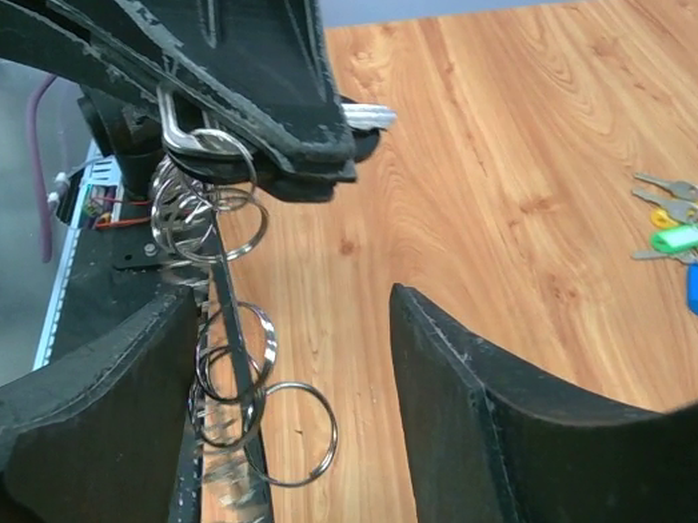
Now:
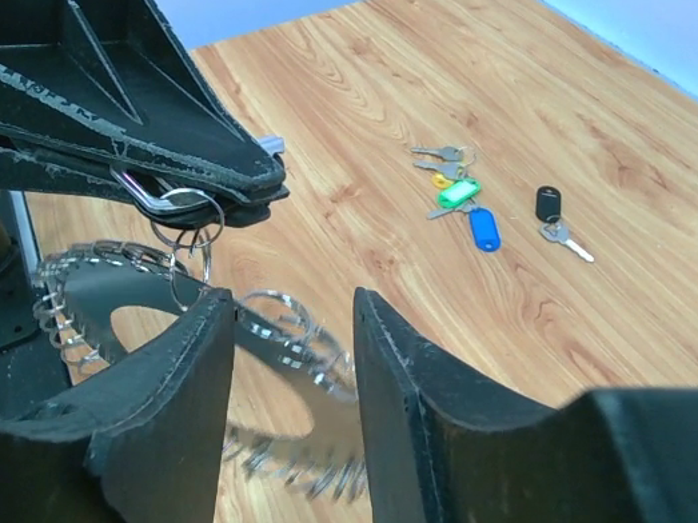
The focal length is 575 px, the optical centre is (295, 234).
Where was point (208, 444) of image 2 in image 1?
on the gripper
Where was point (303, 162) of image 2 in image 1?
[501, 159]
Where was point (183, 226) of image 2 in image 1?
moved
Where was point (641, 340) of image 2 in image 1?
out of view
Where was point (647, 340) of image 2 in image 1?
out of view
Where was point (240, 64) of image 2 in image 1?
[460, 43]
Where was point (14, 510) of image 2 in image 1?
on the gripper
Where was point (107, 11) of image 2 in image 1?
moved
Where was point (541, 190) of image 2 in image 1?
out of view
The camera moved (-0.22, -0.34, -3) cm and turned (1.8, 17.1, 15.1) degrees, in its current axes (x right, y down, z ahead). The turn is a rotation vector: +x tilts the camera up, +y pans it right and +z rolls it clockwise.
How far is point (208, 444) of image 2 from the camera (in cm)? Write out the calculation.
Match in image 1: it moves with the camera, so can't triangulate
Estimated depth ≈ 10.6 cm
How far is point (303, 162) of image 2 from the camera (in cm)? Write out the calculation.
Match in image 1: (501, 159)
Lens distortion: small
Corrected for the turn = (501, 159) rotated by (-1.8, -17.1, -15.1) degrees = (300, 154)
Disparity in y = 154 − 162 = -8 px, too small to triangulate
Estimated depth ≈ 59.1 cm
